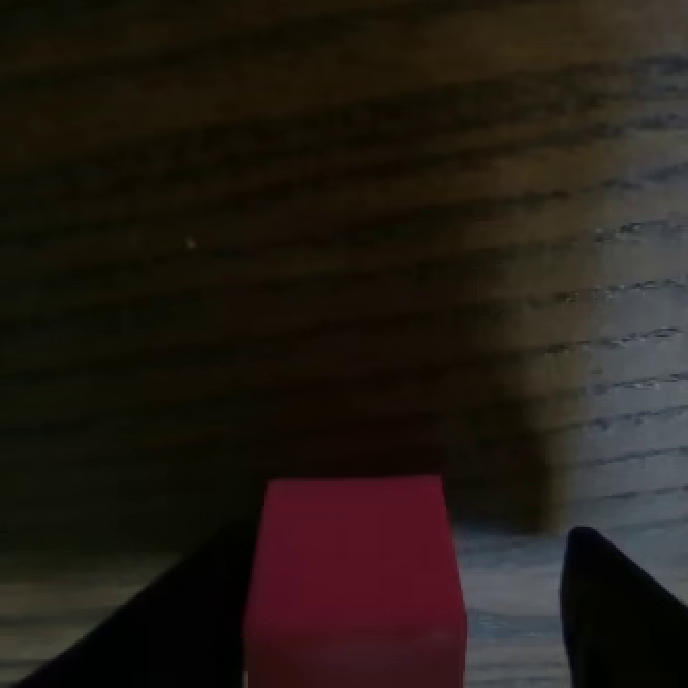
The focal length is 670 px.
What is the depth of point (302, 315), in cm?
8.6
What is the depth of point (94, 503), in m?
0.097
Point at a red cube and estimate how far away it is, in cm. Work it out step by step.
Location: (356, 624)
Endpoints: (253, 582), (457, 582)
Apparent size = 457 - 253 = 204 px
Physical size: about 2.4 cm
Depth = focal length * physical size / apparent size = 670 * 2.4 / 204 = 7.9 cm
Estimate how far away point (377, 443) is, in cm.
9.5
